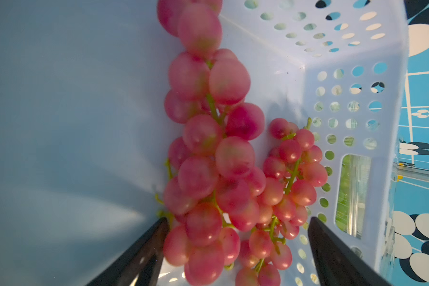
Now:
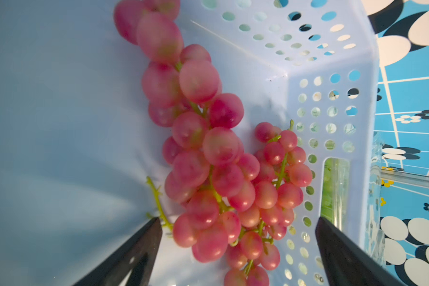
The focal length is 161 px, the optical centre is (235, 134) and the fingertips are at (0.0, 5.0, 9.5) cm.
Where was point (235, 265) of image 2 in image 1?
[247, 264]
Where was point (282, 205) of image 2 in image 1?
[296, 201]
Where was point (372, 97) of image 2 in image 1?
[399, 92]
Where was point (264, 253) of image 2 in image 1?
[276, 253]
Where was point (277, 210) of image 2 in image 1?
[291, 207]
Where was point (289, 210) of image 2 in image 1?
[303, 209]
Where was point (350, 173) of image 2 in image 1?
[370, 171]
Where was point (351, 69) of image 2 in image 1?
[376, 61]
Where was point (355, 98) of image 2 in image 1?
[380, 92]
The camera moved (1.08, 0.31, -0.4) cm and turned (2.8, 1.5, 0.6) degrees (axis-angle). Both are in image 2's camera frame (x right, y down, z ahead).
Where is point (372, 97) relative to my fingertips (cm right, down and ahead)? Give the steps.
Match in image 1: (399, 92)
Lens distortion: small
With the camera's turn undone = (399, 92) rotated by (-2.8, -1.5, -0.6) degrees = (388, 100)
Shift in x = 388 − 372 = 16 px
Pixels from centre = 388 − 235 = 153 px
Depth = (focal length × move right − pixels from centre × move ahead) ÷ shift = (161 × 1.08 − 153 × (-0.4)) ÷ 16 = (173.88 − (-61.2)) ÷ 16 = 235.08 ÷ 16 = 14.7 cm
Right of the camera ≈ 12.4 cm
Down from the camera ≈ -3.1 cm
From the fingertips = (right, down, depth) − fingertips = (12.4, -3.1, 14.7) − (0.0, 5.0, 9.5) = (12.4, -8.1, 5.2) cm
Is that point where the fingertips would close? no
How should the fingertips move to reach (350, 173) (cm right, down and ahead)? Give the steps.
Match in image 1: (370, 171)
Lens distortion: small
With the camera's turn undone = (370, 171) rotated by (-2.8, -1.5, -0.6) degrees = (365, 177)
Shift in x = 365 − 350 = 15 px
Pixels from centre = 365 − 235 = 130 px
Depth = (focal length × move right − pixels from centre × move ahead) ÷ shift = (161 × 1.08 − 130 × (-0.4)) ÷ 15 = (173.88 − (-52)) ÷ 15 = 225.88 ÷ 15 = 15.1 cm
Right of the camera ≈ 10.7 cm
Down from the camera ≈ 3.4 cm
From the fingertips = (right, down, depth) − fingertips = (10.7, 3.4, 15.1) − (0.0, 5.0, 9.5) = (10.7, -1.6, 5.6) cm
Is that point where the fingertips would close? no
